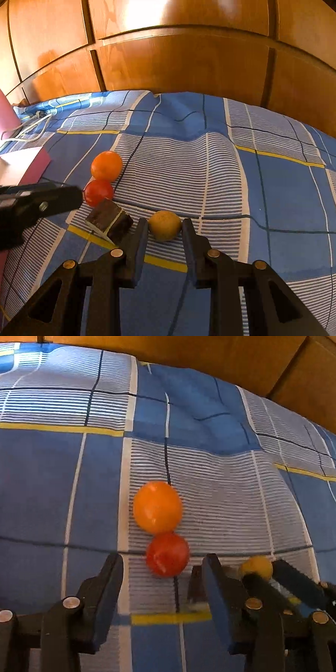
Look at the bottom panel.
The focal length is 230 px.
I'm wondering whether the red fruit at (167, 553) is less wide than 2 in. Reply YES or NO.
YES
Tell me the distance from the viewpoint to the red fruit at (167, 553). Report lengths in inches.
5.7 in
